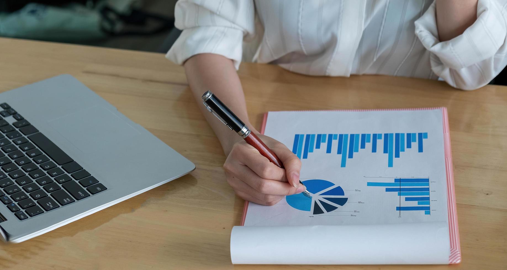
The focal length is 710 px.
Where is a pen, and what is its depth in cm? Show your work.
Pixel: (240, 128)
Opposite edges: (203, 94), (311, 196)
Size in the image = √((311 − 203)² + (196 − 94)²) = 149 px
Real size ≈ 15.0 cm
Distance = focal length × real size / size in the image = 710 × 15.0 / 149 = 71.5 cm
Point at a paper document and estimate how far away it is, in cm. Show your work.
Pixel: (358, 192)
Opposite edges: (232, 229), (449, 166)
Size in the image = √((449 − 232)² + (229 − 166)²) = 226 px
Real size ≈ 23.2 cm
Distance = focal length × real size / size in the image = 710 × 23.2 / 226 = 72.9 cm
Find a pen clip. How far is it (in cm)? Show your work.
Pixel: (216, 115)
Opposite edges: (203, 102), (232, 129)
Size in the image = √((232 − 203)² + (129 − 102)²) = 40 px
Real size ≈ 4.0 cm
Distance = focal length × real size / size in the image = 710 × 4.0 / 40 = 71.0 cm
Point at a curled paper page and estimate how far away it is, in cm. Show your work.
Pixel: (342, 245)
Opposite edges: (230, 245), (448, 243)
Size in the image = √((448 − 230)² + (245 − 243)²) = 218 px
Real size ≈ 20.2 cm
Distance = focal length × real size / size in the image = 710 × 20.2 / 218 = 65.8 cm
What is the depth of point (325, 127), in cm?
83.9
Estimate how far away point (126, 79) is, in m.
0.986
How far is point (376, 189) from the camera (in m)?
0.734
